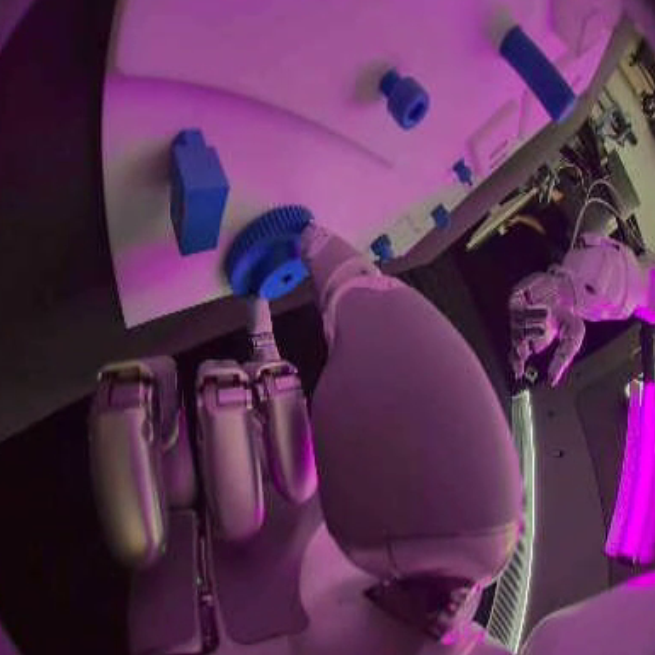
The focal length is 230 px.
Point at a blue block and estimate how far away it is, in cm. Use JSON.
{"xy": [199, 184], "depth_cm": 4.6}
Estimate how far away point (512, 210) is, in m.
1.063
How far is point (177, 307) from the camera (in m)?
0.125
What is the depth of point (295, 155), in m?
0.083
